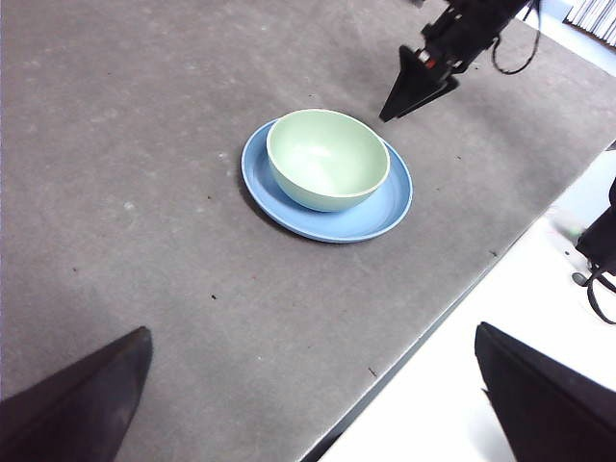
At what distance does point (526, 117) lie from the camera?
0.70 m

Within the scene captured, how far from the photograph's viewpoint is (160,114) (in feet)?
1.76

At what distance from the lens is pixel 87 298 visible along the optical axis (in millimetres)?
377

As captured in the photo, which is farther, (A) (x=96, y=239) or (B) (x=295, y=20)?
(B) (x=295, y=20)

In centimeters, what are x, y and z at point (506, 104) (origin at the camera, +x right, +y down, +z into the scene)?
(31.2, -20.8, 71.7)

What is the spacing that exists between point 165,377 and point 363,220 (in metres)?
0.26

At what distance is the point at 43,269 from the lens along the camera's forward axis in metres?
0.39

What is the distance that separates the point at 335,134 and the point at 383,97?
169 mm

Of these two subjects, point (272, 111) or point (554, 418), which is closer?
point (554, 418)

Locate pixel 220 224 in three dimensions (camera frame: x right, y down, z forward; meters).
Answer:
(-0.098, -0.007, 0.452)

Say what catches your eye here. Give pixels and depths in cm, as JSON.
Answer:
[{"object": "plate", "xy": [380, 206], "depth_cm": 50.6}, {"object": "bowl", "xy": [322, 159], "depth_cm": 54.1}]

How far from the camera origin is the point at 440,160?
593 mm

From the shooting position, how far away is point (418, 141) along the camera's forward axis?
1.999 feet

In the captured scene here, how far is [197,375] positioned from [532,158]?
0.55m

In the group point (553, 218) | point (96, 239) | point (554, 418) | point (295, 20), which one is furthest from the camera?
point (295, 20)

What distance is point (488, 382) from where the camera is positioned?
113 millimetres

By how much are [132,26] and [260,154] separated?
316 millimetres

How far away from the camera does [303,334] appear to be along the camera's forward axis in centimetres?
39.6
